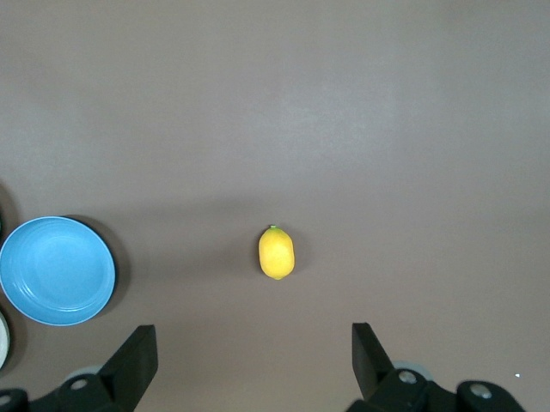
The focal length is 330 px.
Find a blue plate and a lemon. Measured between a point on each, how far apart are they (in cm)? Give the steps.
Blue plate: pixel (56, 262), depth ≈ 58.9 cm
Lemon: pixel (276, 248), depth ≈ 54.4 cm
Difference in the image plane ≈ 39.5 cm
Depth difference = 58.9 - 54.4 = 4.5 cm
Total distance = √(difference in the image plane² + depth difference²) = √(39.5² + 4.5²) = 39.8 cm
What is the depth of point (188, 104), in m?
0.57
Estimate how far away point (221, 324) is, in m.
0.62
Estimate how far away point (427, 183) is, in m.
0.59
